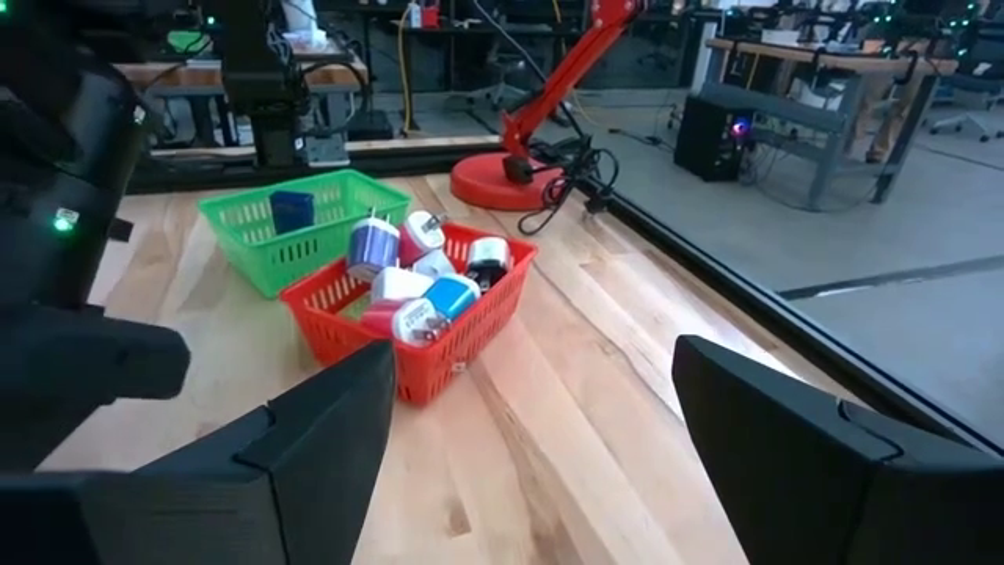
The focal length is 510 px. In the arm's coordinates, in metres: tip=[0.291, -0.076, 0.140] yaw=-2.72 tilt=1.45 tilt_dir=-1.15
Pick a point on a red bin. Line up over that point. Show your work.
Red bin: at (416, 336)
Spot straight below the gripper: below the image
Gap right in the image ≈ -0.058 m
Gap up in the image ≈ 0.152 m
Image right, in the arm's axes = (cos(yaw), sin(yaw)) = (cos(-2.72), sin(-2.72)) = (-0.912, -0.409)
Image up, in the arm's axes = (-sin(yaw), cos(yaw)) = (0.409, -0.912)
Move = gap right × image right + gap up × image up = -0.058 × (-0.912, -0.409) + 0.152 × (0.409, -0.912) = (0.115, -0.115) m
Goal = tip + move = (0.291, -0.076) + (0.115, -0.115) = (0.406, -0.191) m
Length of the move = √(0.115² + (-0.115)²) = 0.163 m
Lined up before moving (within 0.02 m)? 0.163 ≥ 0.02, so no
